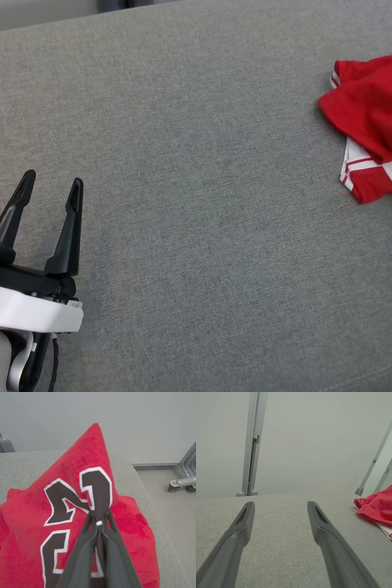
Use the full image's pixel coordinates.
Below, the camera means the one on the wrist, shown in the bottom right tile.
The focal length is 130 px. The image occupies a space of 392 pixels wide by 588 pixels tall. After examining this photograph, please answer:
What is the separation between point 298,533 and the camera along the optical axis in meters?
0.258

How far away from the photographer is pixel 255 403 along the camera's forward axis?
0.488 metres

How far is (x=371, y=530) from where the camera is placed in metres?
0.337

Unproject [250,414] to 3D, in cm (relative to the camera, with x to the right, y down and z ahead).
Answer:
(-16.7, -29.2, 49.8)

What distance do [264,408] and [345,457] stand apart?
24.68 inches

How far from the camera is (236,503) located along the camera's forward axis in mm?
315

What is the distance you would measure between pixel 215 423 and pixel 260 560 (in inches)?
18.60

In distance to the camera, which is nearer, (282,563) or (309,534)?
(282,563)

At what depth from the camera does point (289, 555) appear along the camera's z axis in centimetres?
20.7

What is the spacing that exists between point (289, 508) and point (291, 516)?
0.037 m

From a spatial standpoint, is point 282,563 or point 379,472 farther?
point 379,472

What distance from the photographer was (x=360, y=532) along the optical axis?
12.46 inches

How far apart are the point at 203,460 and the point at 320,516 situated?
0.526 m

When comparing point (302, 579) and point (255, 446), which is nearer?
point (302, 579)

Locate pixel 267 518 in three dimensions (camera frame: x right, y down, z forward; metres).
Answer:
(-0.056, 0.060, 0.280)

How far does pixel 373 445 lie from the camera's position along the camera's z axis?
1.016 meters

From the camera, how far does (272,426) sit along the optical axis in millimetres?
571
